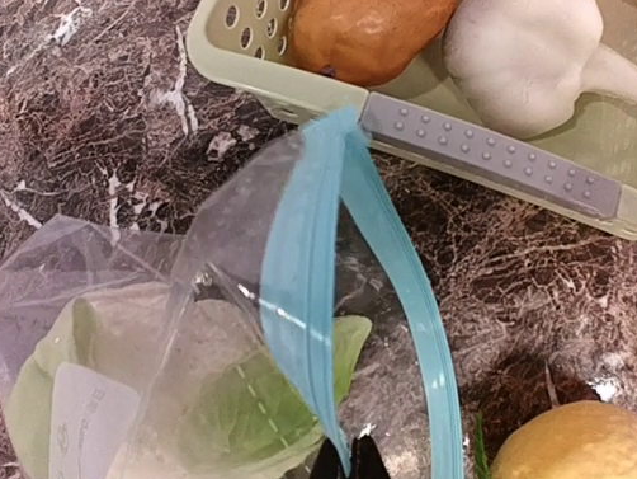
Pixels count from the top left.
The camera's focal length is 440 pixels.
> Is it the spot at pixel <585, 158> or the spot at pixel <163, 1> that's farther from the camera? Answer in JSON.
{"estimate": "spot at pixel <163, 1>"}
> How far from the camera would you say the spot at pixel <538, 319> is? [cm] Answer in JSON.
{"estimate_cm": 18.2}
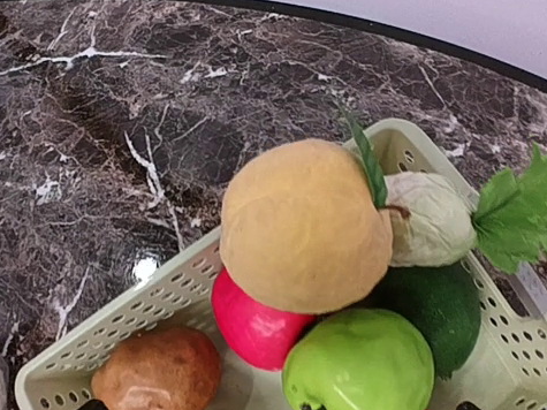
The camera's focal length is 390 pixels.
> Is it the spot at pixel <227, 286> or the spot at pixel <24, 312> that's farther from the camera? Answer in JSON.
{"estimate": "spot at pixel <24, 312>"}
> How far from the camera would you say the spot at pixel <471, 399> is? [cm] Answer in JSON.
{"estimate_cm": 23.1}
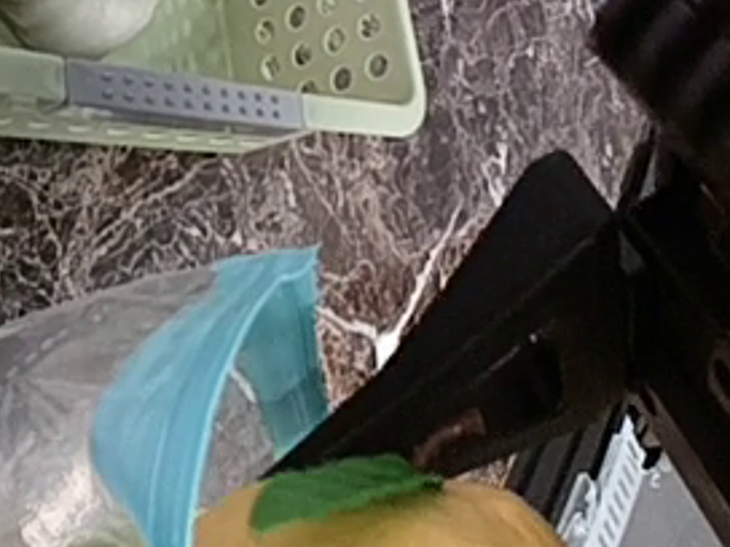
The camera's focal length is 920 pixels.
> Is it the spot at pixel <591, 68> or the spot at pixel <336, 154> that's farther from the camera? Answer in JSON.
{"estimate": "spot at pixel <591, 68>"}
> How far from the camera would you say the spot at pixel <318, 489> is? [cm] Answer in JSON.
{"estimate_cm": 13.6}
